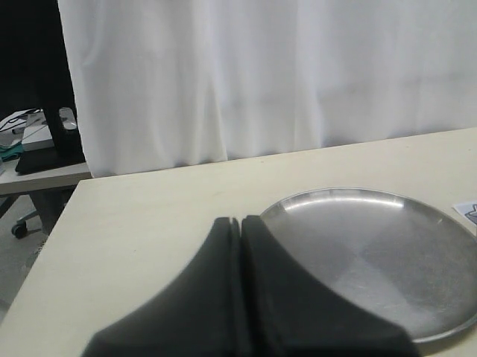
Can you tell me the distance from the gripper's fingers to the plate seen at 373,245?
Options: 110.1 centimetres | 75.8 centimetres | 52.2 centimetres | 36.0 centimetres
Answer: 36.0 centimetres
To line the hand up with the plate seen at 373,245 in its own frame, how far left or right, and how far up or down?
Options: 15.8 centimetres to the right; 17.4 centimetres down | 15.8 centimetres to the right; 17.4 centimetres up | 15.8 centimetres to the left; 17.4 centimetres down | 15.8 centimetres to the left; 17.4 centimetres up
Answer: 15.8 centimetres to the right; 17.4 centimetres down
